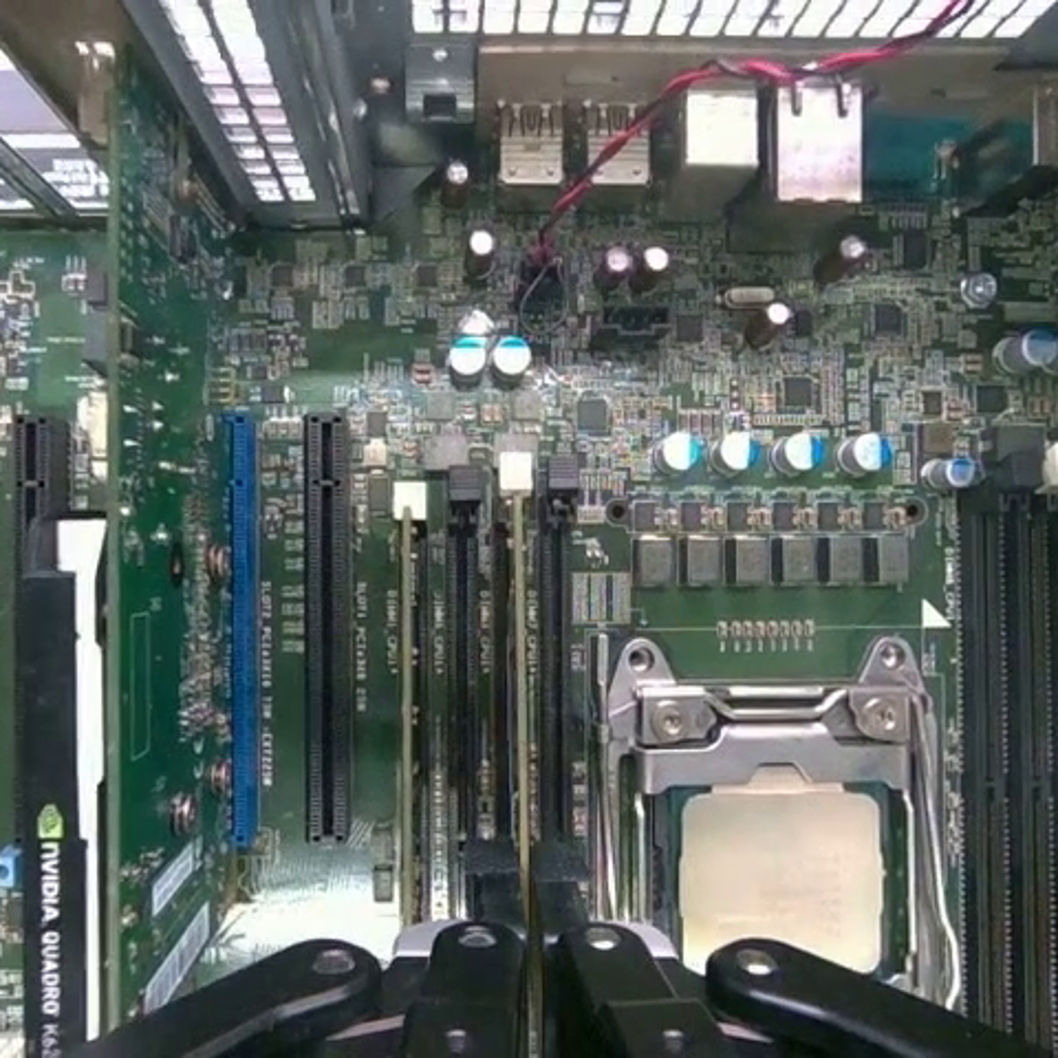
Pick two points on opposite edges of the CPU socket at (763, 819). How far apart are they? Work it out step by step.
Physical span ≈ 7.5 cm
Edge pixels: (593, 818), (937, 821)
Span in pixels = sqrt((937 - 593)^2 + (821 - 818)^2) = 344 px
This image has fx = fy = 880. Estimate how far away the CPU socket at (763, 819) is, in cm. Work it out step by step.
Depth = focal length * physical span / span in pixels = 880 * 7.5 / 344 = 19.2 cm
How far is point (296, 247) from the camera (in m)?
0.192
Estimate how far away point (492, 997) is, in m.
0.095
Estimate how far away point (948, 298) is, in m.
0.195
